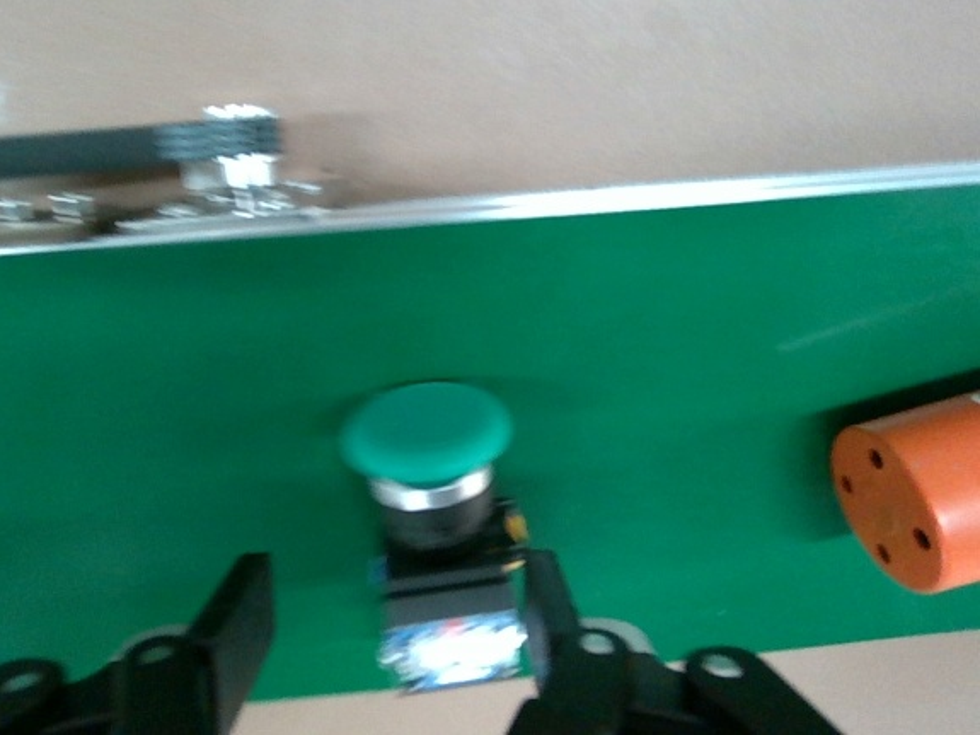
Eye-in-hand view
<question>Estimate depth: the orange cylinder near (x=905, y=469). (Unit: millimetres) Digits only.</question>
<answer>163</answer>
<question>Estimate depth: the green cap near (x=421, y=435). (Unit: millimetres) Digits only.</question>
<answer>170</answer>
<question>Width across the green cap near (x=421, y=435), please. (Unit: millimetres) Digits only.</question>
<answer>26</answer>
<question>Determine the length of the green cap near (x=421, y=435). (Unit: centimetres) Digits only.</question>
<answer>4.4</answer>
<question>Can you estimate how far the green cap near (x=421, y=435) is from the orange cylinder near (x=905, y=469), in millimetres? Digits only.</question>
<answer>121</answer>
